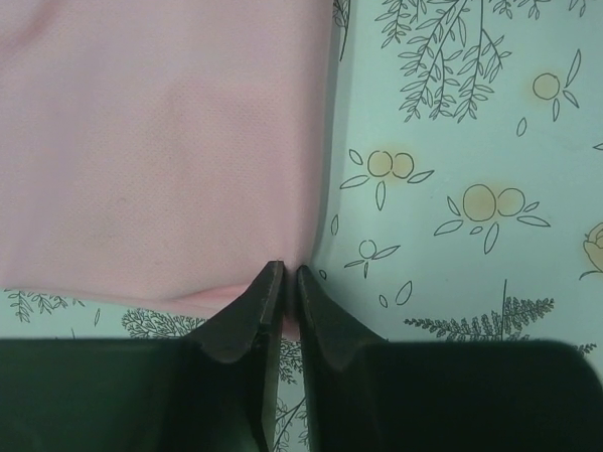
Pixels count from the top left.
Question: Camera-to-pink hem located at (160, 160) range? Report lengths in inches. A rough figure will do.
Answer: 6 in

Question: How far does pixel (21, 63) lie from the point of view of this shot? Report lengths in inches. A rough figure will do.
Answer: 6 in

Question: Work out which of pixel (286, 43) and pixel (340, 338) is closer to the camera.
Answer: Pixel (340, 338)

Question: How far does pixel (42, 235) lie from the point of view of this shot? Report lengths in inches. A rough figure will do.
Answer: 7 in

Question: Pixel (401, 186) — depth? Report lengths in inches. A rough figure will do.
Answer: 6 in

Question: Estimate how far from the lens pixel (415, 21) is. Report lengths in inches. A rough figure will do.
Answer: 5 in

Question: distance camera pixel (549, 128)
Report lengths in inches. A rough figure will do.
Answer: 5 in

